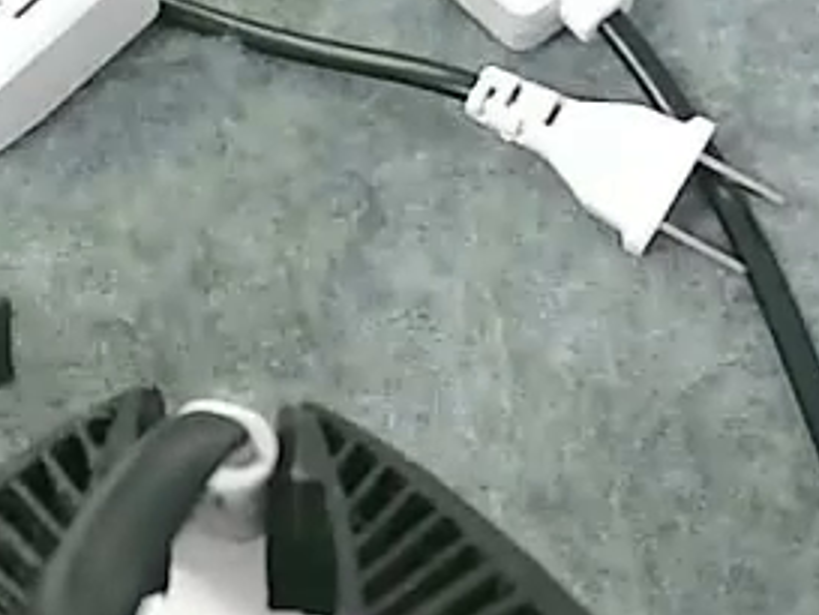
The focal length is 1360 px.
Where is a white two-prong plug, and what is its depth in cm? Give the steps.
Location: (628, 160)
Opposite edges: (604, 222), (633, 105)
Apparent size = √((633 − 604)² + (222 − 105)²) = 121 px
True size ≈ 2.0 cm
Depth = focal length × true size ÷ apparent size = 1360 × 2.0 ÷ 121 = 22.5 cm
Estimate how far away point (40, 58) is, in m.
0.246
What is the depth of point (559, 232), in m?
0.233
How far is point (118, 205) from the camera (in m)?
0.252
